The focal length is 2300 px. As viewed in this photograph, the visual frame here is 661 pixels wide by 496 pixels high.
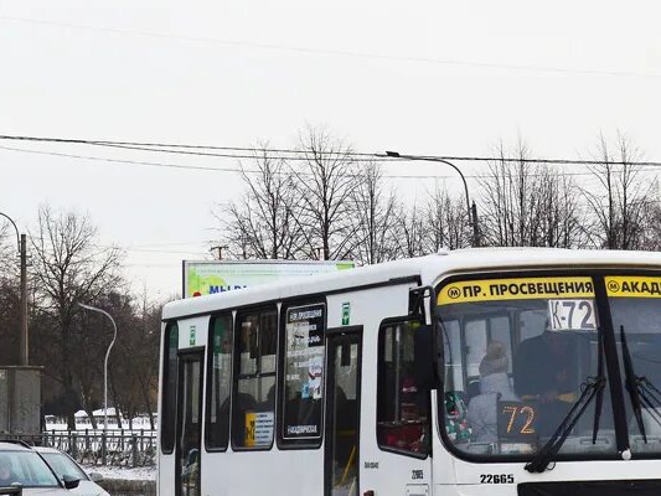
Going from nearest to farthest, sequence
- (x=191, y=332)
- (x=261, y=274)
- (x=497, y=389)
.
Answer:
(x=497, y=389) → (x=191, y=332) → (x=261, y=274)

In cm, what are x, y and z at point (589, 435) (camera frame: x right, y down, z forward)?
(156, 114, 1386)

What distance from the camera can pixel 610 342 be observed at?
46.3ft

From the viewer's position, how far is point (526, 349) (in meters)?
14.1

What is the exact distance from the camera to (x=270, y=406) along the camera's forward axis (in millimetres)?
16845

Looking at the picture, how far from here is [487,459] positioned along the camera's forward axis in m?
13.8

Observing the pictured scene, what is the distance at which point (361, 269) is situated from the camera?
15737 mm

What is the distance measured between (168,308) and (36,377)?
1623 inches

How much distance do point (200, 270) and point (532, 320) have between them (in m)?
43.8

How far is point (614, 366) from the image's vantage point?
1408 centimetres

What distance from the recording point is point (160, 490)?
64.7 feet

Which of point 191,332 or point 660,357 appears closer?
point 660,357

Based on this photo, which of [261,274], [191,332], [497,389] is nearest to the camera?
[497,389]

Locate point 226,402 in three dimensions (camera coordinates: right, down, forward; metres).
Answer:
(-0.80, 1.19, 17.83)

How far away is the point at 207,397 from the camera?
60.0 ft

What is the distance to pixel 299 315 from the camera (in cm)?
1642

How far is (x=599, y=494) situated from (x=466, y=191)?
43690 mm

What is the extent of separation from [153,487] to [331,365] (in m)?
38.5

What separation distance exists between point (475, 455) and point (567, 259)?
1413mm

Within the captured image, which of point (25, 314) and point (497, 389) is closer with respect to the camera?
point (497, 389)

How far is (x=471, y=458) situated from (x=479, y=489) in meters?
0.19

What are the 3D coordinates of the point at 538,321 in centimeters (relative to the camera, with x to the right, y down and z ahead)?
(128, 45, 1412)
